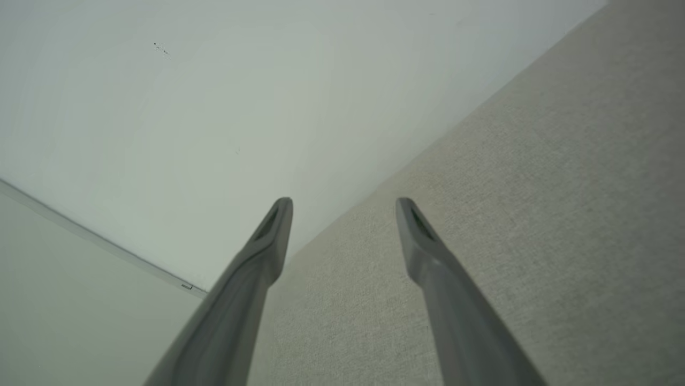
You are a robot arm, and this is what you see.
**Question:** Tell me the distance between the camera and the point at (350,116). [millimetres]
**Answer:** 609

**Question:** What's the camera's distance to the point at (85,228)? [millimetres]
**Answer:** 918

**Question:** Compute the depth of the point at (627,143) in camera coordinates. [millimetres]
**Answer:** 186

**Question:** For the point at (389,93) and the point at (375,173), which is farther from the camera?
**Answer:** point at (375,173)

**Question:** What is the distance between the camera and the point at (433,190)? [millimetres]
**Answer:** 329

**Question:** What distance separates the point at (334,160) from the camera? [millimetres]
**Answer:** 677

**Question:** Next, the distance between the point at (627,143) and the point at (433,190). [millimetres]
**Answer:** 178

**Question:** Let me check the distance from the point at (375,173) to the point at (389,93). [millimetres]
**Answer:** 204

